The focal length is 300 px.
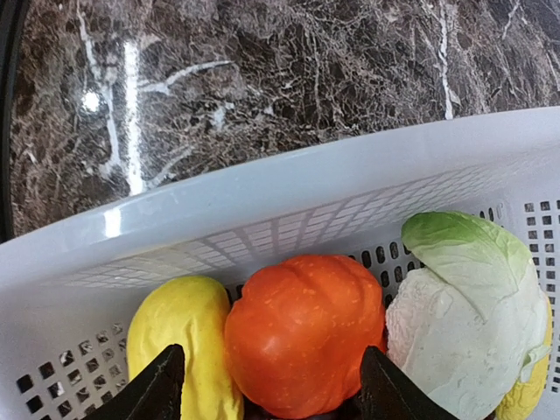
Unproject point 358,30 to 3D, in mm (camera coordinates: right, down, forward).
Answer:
(61, -126, 178)

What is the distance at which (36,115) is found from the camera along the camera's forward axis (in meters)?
0.167

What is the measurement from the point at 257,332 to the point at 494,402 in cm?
12.5

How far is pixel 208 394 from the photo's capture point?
116 mm

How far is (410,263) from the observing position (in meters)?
0.172

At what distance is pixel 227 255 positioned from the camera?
11.8 centimetres

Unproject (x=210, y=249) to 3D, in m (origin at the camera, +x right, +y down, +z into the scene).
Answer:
(-0.020, 0.013, 0.095)

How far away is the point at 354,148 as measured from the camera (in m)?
0.070

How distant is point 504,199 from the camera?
17.6 centimetres

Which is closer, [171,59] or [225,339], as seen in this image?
[225,339]

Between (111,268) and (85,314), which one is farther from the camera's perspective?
(85,314)

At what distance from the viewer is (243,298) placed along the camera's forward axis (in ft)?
0.395

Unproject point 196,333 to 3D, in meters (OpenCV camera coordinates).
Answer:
(-0.033, 0.054, 0.120)

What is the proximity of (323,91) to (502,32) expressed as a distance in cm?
20.2

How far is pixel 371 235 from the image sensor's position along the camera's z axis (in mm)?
169

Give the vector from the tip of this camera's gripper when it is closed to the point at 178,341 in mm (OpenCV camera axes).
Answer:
(-41, 5, 25)

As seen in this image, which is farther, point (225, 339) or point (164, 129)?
point (164, 129)

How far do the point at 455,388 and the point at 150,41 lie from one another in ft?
0.860

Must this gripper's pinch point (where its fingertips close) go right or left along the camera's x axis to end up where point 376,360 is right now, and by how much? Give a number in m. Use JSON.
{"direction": "right", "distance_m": 0.032}

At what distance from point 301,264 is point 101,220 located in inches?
3.11

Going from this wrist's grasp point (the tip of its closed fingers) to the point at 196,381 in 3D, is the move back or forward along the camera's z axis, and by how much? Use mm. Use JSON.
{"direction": "forward", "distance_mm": 22}

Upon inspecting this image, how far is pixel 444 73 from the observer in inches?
7.12

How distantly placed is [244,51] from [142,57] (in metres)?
0.070

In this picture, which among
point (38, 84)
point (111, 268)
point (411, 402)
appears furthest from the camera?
point (38, 84)

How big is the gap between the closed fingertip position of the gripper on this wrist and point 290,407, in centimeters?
3.0

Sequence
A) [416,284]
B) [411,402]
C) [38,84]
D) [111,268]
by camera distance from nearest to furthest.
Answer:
[411,402]
[111,268]
[416,284]
[38,84]
